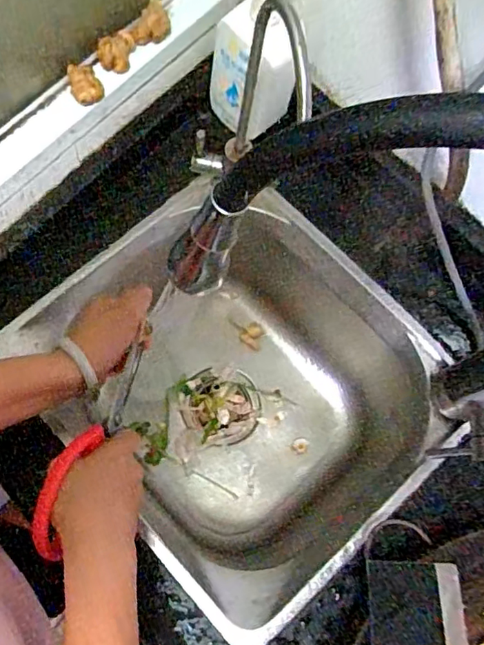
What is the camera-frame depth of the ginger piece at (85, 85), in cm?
51.2
